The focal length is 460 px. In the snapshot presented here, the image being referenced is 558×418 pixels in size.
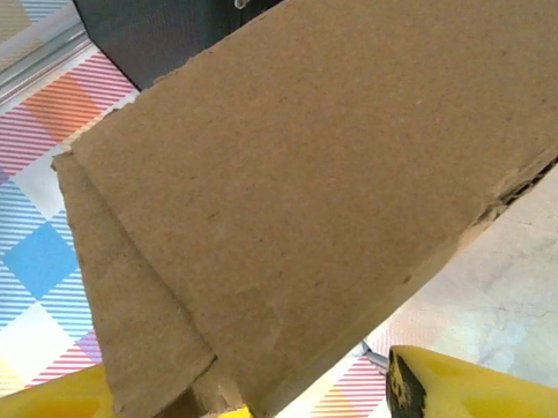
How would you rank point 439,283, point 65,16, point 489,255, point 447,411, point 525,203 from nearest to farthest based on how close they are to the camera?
point 447,411 → point 525,203 → point 489,255 → point 439,283 → point 65,16

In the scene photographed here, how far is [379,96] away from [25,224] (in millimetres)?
734

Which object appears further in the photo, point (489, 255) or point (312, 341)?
point (489, 255)

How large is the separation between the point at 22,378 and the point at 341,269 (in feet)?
2.466

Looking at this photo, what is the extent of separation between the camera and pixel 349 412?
802mm

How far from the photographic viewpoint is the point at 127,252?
0.079m

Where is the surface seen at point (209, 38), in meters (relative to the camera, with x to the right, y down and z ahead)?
(-0.037, -0.091, 0.238)

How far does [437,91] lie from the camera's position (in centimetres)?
8.5

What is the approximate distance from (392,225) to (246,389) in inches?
1.35

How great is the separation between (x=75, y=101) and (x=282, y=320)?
76.7 cm

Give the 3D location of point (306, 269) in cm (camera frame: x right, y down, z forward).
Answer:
(0.4, 1.0, 7.3)

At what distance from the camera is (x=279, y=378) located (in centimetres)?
6.6

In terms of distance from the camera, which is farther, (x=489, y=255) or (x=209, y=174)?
(x=489, y=255)

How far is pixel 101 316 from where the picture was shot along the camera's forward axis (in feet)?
0.245

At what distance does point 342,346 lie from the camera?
7.3cm

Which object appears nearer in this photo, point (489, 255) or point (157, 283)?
point (157, 283)

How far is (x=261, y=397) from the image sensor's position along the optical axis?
0.215 ft

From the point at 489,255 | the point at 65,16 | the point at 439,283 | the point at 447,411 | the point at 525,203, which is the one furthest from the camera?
the point at 65,16

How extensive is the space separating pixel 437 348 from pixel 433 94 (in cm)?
46.7

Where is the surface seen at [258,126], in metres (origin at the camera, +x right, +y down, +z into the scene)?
(-0.004, -0.016, 0.085)

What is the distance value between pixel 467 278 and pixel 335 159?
0.298 metres

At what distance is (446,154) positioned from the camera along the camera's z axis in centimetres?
8.0

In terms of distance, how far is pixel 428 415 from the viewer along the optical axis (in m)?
0.069
